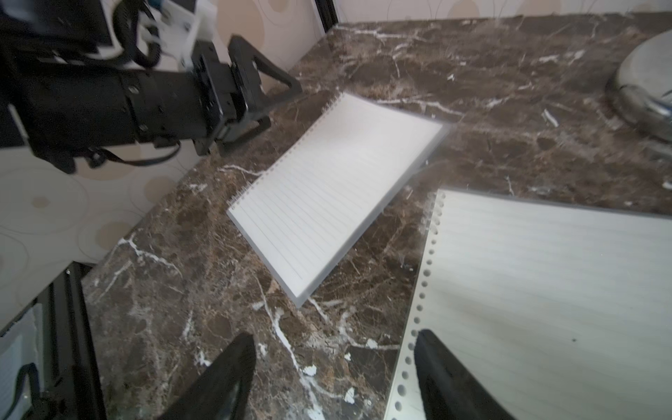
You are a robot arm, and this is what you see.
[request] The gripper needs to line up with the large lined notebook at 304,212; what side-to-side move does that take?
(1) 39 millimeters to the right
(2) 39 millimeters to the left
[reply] 2
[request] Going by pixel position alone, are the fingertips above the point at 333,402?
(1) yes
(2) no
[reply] 1
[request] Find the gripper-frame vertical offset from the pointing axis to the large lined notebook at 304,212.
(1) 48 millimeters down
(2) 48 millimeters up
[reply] 1
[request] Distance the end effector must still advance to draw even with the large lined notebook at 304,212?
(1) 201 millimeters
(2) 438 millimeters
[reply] 1
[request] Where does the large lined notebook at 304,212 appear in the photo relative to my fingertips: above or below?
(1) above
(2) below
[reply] 1
